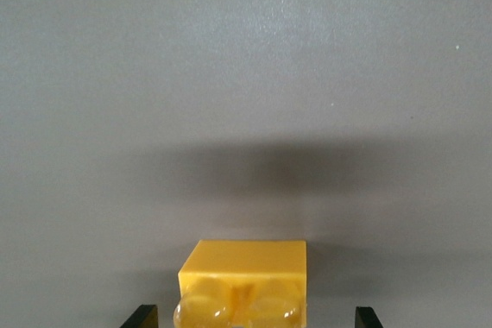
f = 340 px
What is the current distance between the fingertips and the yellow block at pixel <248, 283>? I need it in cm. 1.9
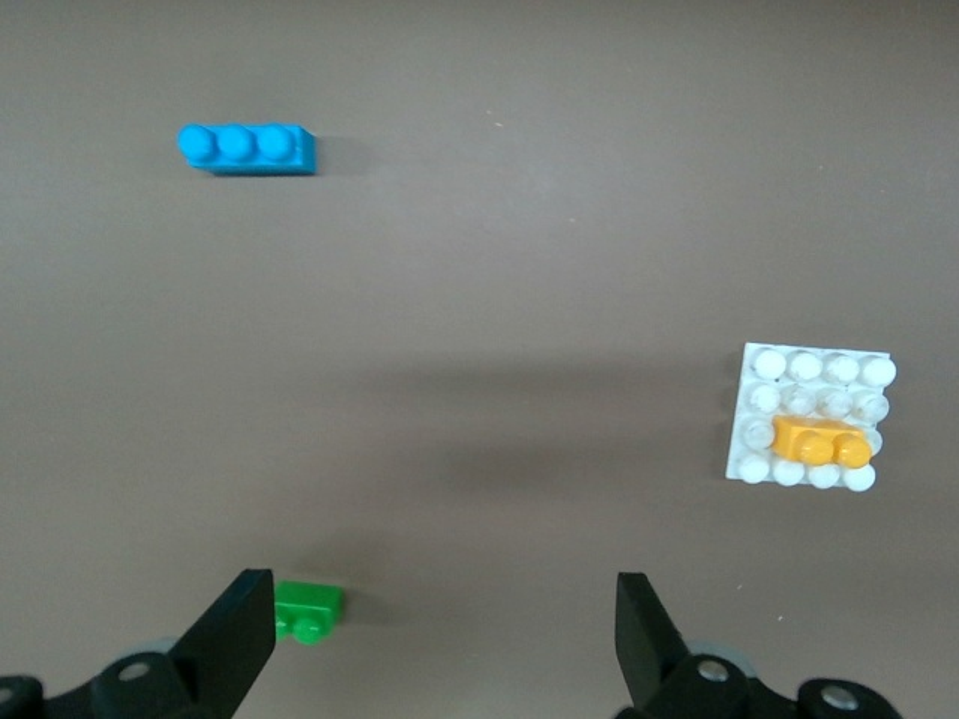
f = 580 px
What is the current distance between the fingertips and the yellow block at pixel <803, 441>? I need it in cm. 43.6
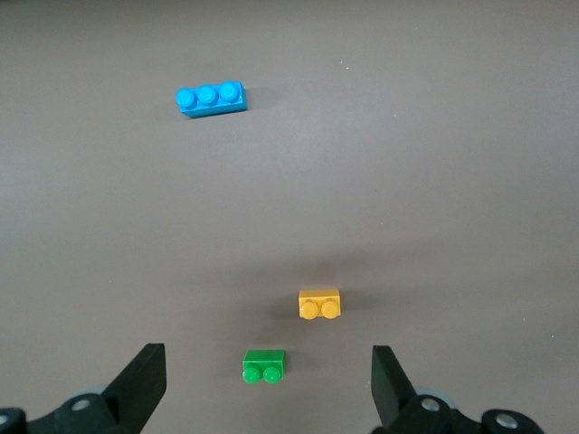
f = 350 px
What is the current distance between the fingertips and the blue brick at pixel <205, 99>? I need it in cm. 41.7
